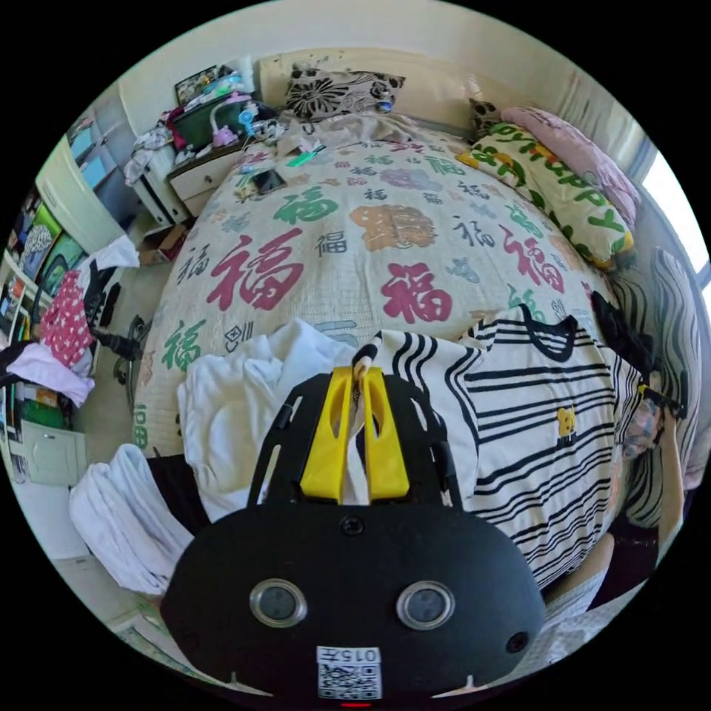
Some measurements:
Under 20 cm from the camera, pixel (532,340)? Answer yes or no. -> no
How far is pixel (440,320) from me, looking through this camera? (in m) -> about 0.286 m
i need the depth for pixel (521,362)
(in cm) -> about 27.0 cm
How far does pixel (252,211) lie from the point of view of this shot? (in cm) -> about 36.1 cm
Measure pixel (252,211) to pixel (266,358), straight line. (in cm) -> about 38.4 cm
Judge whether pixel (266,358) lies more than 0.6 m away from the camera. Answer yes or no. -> no
